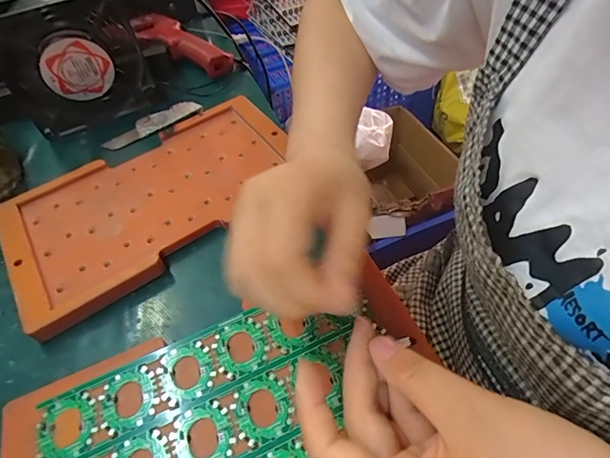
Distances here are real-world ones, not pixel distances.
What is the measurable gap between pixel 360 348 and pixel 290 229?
0.068 metres

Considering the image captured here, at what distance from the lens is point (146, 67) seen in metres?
0.445

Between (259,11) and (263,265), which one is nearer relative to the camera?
(263,265)

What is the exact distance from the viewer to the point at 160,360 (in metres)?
0.261

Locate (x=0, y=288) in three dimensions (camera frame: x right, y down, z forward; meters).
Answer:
(-0.228, 0.044, 0.325)

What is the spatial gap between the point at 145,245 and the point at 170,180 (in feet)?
0.222

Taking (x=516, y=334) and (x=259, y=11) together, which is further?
(x=259, y=11)

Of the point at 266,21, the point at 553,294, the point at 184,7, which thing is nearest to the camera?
the point at 553,294

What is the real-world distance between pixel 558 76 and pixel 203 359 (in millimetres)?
244

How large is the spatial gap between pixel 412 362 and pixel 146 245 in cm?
22.2

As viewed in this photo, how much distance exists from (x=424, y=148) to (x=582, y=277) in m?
1.076

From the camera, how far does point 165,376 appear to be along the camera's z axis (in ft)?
0.836

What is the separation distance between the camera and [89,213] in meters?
0.348

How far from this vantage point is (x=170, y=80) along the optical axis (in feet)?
1.499

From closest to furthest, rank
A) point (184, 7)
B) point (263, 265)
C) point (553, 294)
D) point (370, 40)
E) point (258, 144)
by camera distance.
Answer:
point (263, 265), point (553, 294), point (370, 40), point (258, 144), point (184, 7)

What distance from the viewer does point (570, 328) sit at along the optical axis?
0.186 m

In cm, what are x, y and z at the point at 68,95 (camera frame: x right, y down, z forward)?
(-22.7, -12.9, 40.5)

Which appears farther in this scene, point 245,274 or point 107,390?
point 107,390

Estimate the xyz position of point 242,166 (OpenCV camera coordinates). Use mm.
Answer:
(-55, -56, 368)

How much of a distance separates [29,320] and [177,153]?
175mm

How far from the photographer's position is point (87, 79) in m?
0.401

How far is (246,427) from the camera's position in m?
0.234

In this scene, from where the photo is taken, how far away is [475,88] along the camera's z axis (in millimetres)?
253
